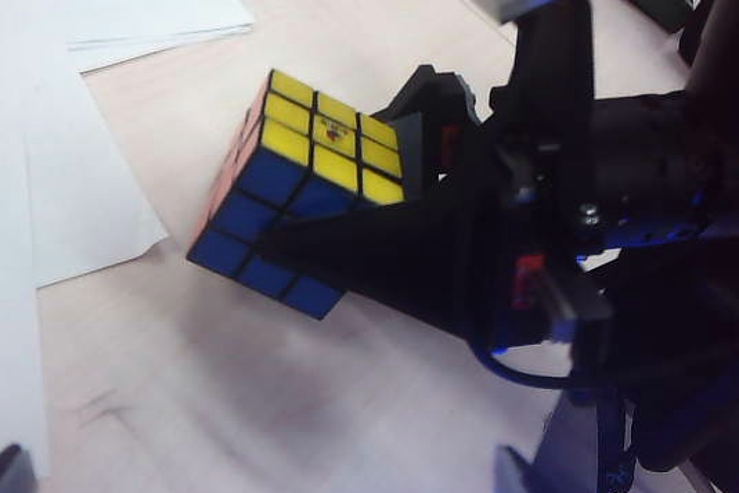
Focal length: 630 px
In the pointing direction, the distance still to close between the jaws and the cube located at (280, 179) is one hundred seventeen millimetres.
